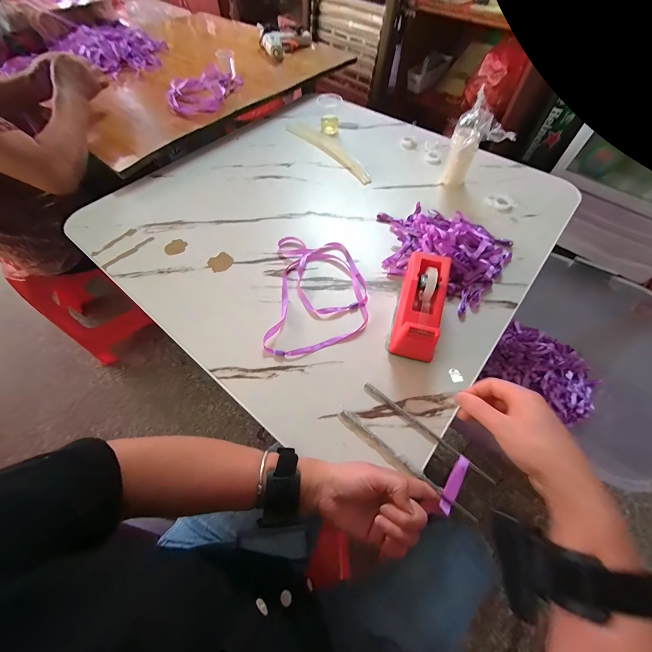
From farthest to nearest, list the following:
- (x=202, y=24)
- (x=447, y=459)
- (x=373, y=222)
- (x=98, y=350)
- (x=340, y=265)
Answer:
(x=202, y=24), (x=98, y=350), (x=447, y=459), (x=373, y=222), (x=340, y=265)

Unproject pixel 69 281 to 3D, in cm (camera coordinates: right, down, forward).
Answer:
(-114.1, -19.8, 121.7)

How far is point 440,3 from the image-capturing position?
1.133 meters

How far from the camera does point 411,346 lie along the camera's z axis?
1.222ft

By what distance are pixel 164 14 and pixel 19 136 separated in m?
1.923

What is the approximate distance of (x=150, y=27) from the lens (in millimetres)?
1575

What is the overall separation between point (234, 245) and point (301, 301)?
7.39 inches

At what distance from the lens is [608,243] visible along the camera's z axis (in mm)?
1267

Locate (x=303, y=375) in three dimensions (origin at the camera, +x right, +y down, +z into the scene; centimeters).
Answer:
(-3.1, 7.0, 38.8)

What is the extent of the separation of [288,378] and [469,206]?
529 mm

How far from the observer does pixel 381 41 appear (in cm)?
131.3

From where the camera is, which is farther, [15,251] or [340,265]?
[15,251]

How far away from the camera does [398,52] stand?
1.402m

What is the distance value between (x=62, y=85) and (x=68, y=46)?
51.1cm

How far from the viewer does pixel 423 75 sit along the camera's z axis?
56.33 inches

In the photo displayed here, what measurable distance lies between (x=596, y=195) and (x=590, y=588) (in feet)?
5.404

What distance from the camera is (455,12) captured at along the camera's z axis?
1.147 meters

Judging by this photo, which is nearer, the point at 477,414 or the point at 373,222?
the point at 477,414

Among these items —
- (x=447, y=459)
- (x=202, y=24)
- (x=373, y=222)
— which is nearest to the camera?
(x=373, y=222)

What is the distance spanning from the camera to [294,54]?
93.9cm

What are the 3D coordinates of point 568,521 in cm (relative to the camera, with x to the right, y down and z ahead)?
(17.9, 14.4, 20.2)

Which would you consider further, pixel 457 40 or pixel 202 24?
pixel 202 24

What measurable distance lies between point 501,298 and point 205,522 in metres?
0.586
